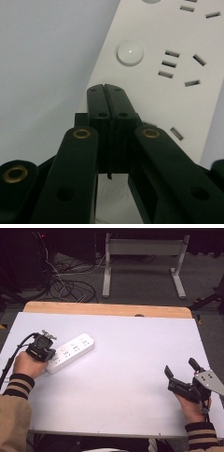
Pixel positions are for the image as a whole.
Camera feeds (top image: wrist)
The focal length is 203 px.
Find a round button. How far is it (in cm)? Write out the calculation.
Position in the image: (130, 53)
Opposite edges: (117, 53), (143, 53)
Apparent size = 143 - 117 = 26 px
Actual size ≈ 1.5 cm
Distance = focal length · actual size / apparent size = 203 · 1.5 / 26 = 11.7 cm
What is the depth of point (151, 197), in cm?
6.5
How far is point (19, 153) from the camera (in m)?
0.150
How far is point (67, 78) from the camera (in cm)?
15.8
